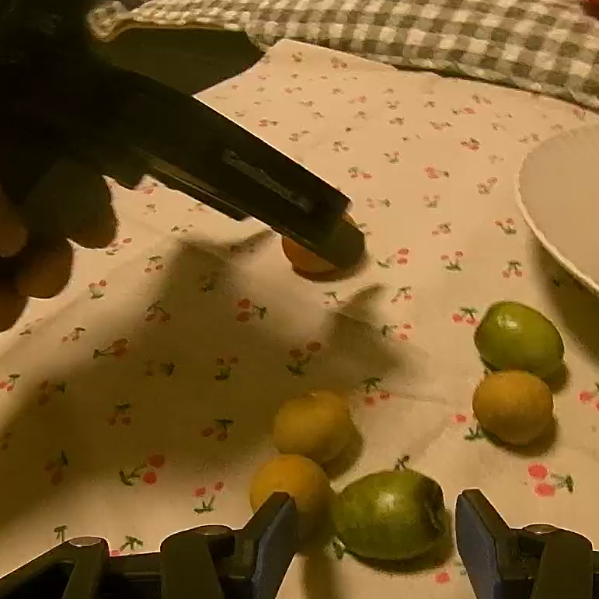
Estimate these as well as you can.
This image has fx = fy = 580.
Turning the picture a quarter turn clockwise, is the yellow fruit near (510,402) then above or below the green fruit near (389,517)?
below
Suppose a toy car drives from the yellow fruit near (510,402) straight to the photo's left side. Does it have to cross the middle of the photo?
yes
A horizontal line sweeps up the photo from the bottom edge. Which of the green fruit near (389,517) or the yellow fruit near (510,402) does it touch first?
the green fruit
